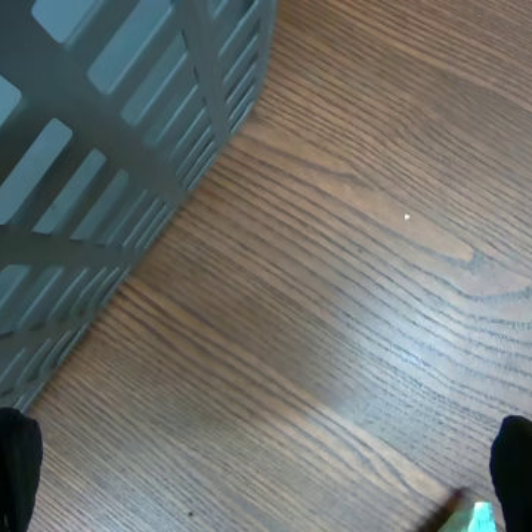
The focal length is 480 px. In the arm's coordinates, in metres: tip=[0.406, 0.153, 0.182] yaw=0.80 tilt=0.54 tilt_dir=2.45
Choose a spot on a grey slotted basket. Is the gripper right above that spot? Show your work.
Grey slotted basket: pixel (11, 126)
Going straight down, the gripper lands at: (274, 352)
Error right in the picture ~ -0.052 m
Error up in the picture ~ 0.062 m
Picture right, in the arm's axes = (cos(yaw), sin(yaw)) = (cos(0.80), sin(0.80)) = (0.697, 0.717)
Picture up, in the arm's axes = (-sin(yaw), cos(yaw)) = (-0.717, 0.697)
Move = error right * picture right + error up * picture up = -0.052 * (0.697, 0.717) + 0.062 * (-0.717, 0.697) = (-0.081, 0.006) m
Target = tip + move = (0.406, 0.153) + (-0.081, 0.006) = (0.325, 0.159) m
Length of the move = sqrt((-0.081)**2 + 0.006**2) = 0.081 m
Lined up (within 0.02 m)? 0.081 >= 0.02, so no
